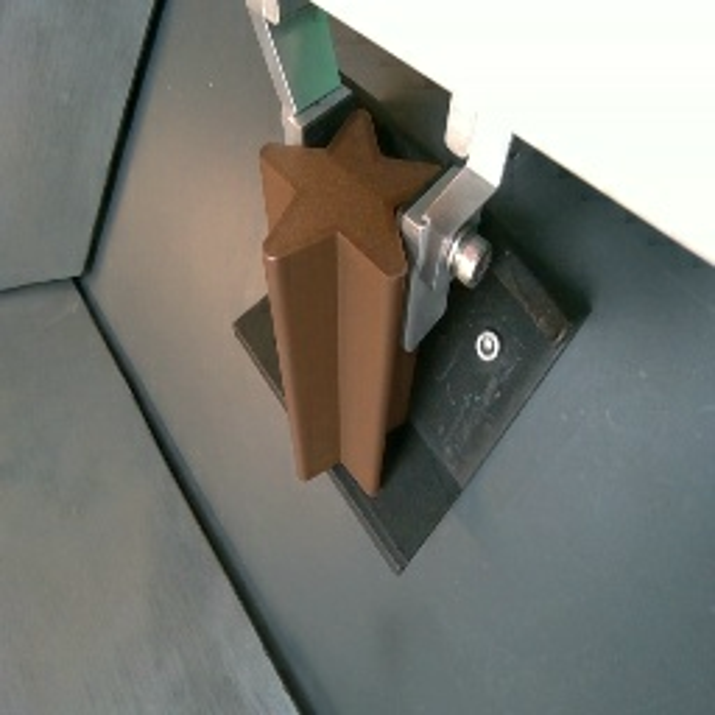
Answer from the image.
Question: Find the distance between the dark fixture at [473, 414] and the camera.
[A] 1.7 inches [B] 3.5 inches [C] 0.8 inches [D] 7.4 inches
Answer: [D]

Question: Say which is more distant from the camera: the spot at pixel [132, 643] or the spot at pixel [546, 431].
[A] the spot at pixel [546, 431] [B] the spot at pixel [132, 643]
Answer: [B]

Question: How far back from the lens is the spot at pixel [459, 537]?
[A] 0.9 inches [B] 3.9 inches [C] 8.0 inches [D] 1.9 inches
Answer: [C]

Question: Report the depth value at the spot at pixel [546, 216].
[A] 6.9 inches [B] 3.8 inches
Answer: [A]

